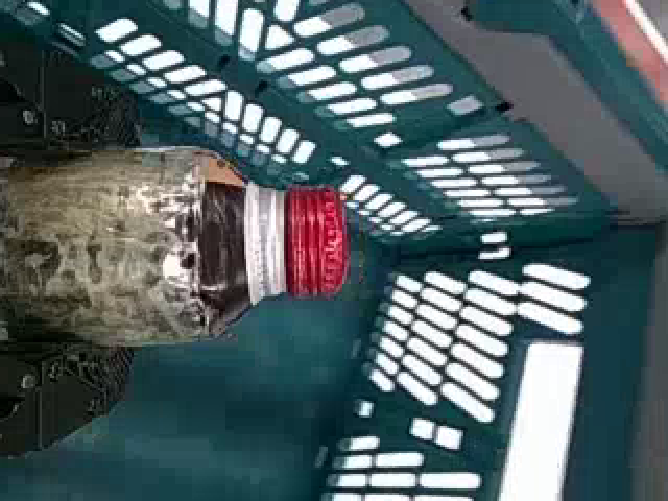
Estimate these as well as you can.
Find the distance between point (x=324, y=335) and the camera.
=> Depth: 38.4 cm.
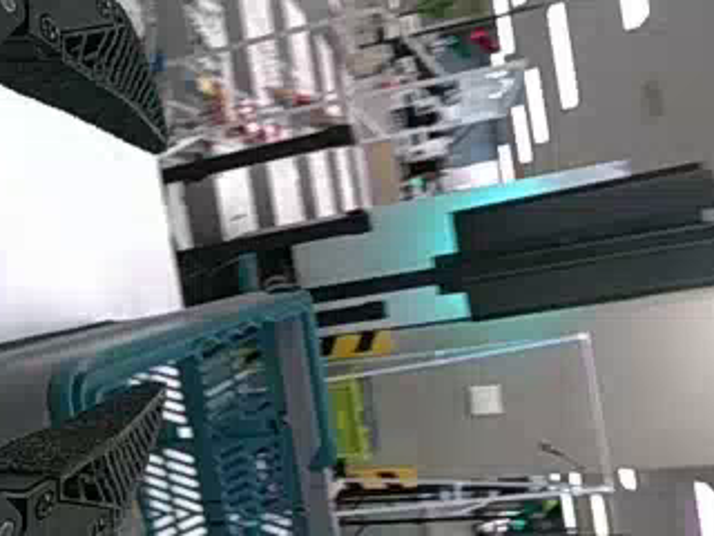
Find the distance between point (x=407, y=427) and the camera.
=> Depth: 222.9 cm.
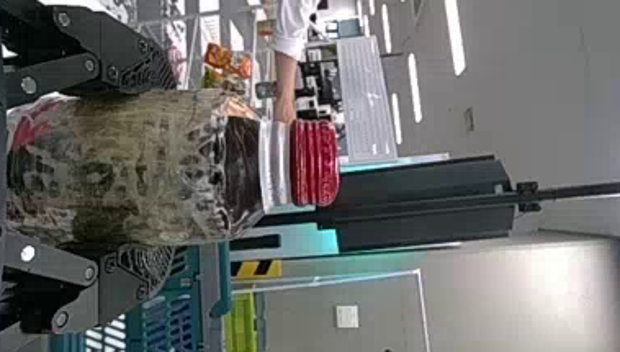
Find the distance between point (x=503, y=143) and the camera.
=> Depth: 328.6 cm.
